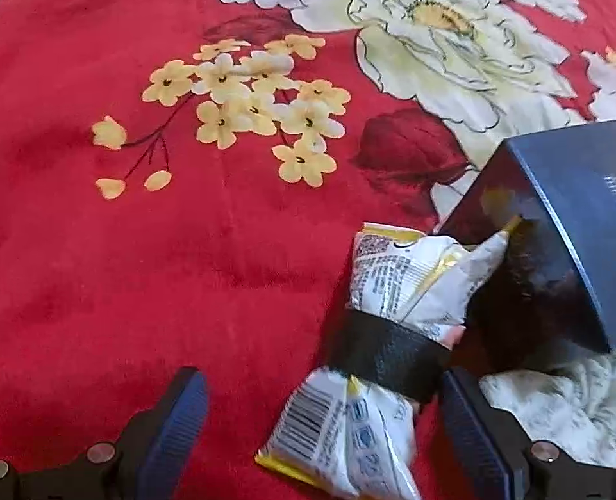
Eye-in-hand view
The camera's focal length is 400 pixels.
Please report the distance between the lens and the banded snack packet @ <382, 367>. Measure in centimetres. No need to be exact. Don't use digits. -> eleven centimetres
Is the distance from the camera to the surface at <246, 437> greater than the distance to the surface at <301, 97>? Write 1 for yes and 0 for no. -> 0
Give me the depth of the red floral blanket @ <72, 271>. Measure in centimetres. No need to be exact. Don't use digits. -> thirteen centimetres
